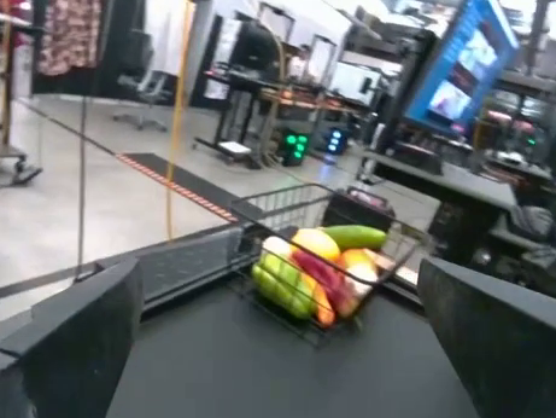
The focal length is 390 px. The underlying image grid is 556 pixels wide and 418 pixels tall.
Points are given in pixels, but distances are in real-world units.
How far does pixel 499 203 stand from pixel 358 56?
14.799 ft

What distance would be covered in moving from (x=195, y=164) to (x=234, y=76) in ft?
3.71

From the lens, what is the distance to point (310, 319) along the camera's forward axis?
542 mm

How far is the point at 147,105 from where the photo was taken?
536.8 cm

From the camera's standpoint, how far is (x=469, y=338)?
0.09m

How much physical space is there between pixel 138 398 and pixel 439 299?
1.076 feet

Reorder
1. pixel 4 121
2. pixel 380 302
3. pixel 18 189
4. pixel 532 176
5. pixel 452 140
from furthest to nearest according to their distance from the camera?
1. pixel 532 176
2. pixel 4 121
3. pixel 18 189
4. pixel 452 140
5. pixel 380 302

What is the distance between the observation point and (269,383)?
413 mm

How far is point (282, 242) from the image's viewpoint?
2.034 feet

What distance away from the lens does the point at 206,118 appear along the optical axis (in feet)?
19.49

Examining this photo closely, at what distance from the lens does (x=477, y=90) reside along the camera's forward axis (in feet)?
5.05

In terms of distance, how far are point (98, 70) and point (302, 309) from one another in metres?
5.12

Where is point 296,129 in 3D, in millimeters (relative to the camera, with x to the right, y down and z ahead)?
(232, -1076, 5401)

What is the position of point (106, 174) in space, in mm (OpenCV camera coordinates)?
(-1410, -282, 3104)

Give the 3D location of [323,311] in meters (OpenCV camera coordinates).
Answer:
(0.061, 0.139, 0.540)

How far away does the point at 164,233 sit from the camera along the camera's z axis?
2.48 m

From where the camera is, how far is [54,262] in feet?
6.03

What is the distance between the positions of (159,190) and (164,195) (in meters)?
0.08

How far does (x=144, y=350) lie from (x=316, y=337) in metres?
0.23

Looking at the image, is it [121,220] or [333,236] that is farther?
[121,220]

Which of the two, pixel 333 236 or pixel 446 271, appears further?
pixel 333 236

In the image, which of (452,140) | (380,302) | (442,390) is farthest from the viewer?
(452,140)
